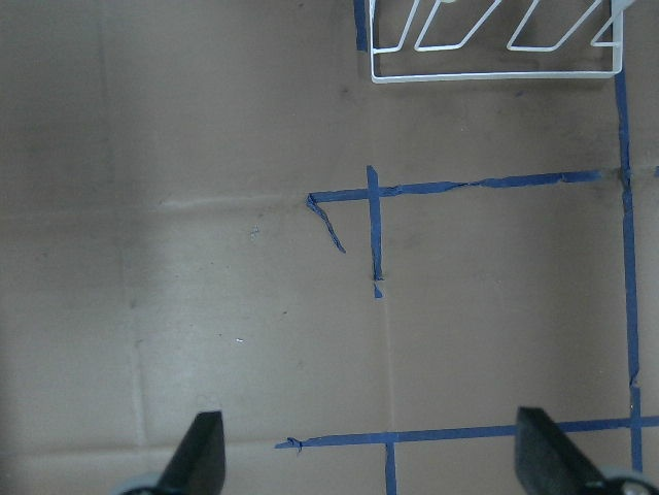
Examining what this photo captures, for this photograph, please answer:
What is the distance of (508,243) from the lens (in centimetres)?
45.7

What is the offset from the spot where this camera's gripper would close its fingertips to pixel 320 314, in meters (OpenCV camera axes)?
(-0.022, 0.007, 0.307)

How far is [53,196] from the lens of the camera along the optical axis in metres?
0.47

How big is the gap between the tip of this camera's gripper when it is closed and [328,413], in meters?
0.33

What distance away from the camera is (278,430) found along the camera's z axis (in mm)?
474

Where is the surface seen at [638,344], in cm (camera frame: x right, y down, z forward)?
(29.4, 9.3, 45.7)

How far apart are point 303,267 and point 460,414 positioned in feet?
0.69

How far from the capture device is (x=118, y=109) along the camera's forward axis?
464 mm

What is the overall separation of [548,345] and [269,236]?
0.947ft

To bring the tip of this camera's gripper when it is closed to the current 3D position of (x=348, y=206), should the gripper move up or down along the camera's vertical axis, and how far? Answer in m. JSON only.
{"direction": "up", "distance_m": 0.097}

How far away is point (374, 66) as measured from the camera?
1.484ft

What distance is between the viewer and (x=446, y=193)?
45.7cm

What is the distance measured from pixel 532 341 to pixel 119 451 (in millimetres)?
423

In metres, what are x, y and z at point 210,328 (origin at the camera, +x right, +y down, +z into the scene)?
(-0.119, 0.080, 0.471)

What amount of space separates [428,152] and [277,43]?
0.18 metres

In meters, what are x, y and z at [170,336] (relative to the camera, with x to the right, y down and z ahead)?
(-0.159, 0.088, 0.473)

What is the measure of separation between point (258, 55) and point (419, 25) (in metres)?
0.15

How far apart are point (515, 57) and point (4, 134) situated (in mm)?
498

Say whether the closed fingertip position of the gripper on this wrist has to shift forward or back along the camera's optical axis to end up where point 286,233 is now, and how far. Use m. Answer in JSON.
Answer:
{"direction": "forward", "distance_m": 0.304}

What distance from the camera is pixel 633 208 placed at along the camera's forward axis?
451mm

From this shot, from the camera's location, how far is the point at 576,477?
0.360 feet

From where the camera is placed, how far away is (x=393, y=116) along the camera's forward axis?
455mm
